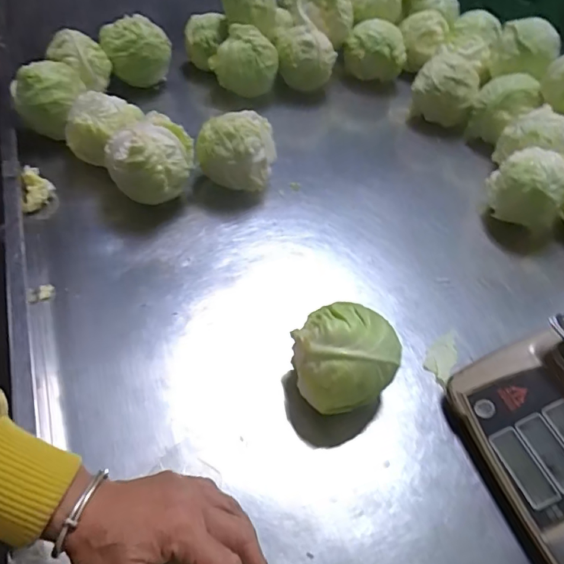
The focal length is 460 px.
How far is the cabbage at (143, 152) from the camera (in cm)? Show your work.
Endpoints: (149, 112), (149, 204)
True size: about 12.9 cm
Size in the image = 204 - 112 = 92 px
Distance from the camera = focal length * true size / size in the image = 460 * 12.9 / 92 = 64.5 cm
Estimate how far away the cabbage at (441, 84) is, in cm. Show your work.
Endpoints: (459, 54), (429, 122)
True size: about 14.0 cm
Size in the image = sqrt((459 - 429)^2 + (122 - 54)^2) = 74 px
Distance from the camera = focal length * true size / size in the image = 460 * 14.0 / 74 = 87.0 cm
